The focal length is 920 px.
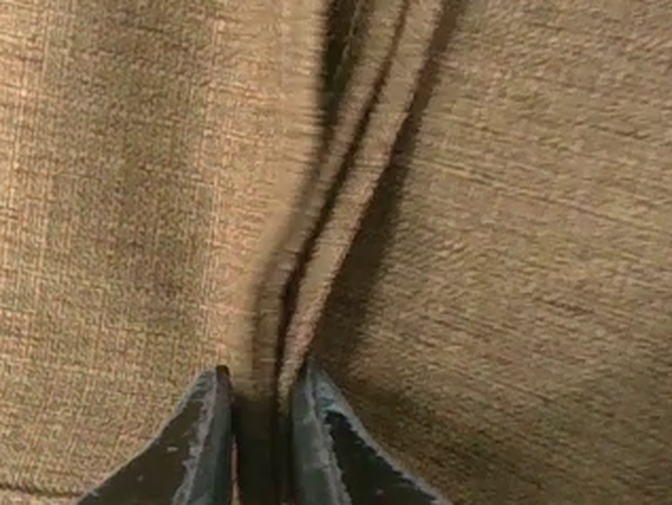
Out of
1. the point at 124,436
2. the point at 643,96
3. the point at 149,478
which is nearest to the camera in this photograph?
the point at 149,478

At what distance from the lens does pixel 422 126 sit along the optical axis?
0.455 ft

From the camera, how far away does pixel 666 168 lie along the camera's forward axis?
131mm

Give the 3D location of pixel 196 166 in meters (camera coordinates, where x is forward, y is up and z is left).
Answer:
(0.147, 0.014, 0.023)

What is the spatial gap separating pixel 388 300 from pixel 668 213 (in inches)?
1.64

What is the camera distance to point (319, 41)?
13.6 cm

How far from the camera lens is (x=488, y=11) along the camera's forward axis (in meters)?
0.135

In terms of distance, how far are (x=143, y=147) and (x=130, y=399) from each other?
42 millimetres

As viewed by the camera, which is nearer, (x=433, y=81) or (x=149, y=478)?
(x=149, y=478)

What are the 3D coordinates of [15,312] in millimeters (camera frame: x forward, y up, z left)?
(147, -10, 53)

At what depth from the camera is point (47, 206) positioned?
0.145 metres

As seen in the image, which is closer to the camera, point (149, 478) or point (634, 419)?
point (149, 478)

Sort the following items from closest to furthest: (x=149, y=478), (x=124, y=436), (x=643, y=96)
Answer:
(x=149, y=478) < (x=643, y=96) < (x=124, y=436)

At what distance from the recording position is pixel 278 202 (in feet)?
0.461

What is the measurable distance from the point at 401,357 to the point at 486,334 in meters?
0.013

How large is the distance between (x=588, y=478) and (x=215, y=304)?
63 mm

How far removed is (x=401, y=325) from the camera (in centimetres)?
14.2

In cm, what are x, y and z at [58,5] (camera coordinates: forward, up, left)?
(14.2, 3.9, 4.4)

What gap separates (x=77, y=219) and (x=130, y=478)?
0.061m

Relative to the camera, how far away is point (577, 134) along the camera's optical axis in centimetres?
13.3

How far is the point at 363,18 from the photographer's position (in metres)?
0.137

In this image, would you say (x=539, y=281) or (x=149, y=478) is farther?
(x=539, y=281)
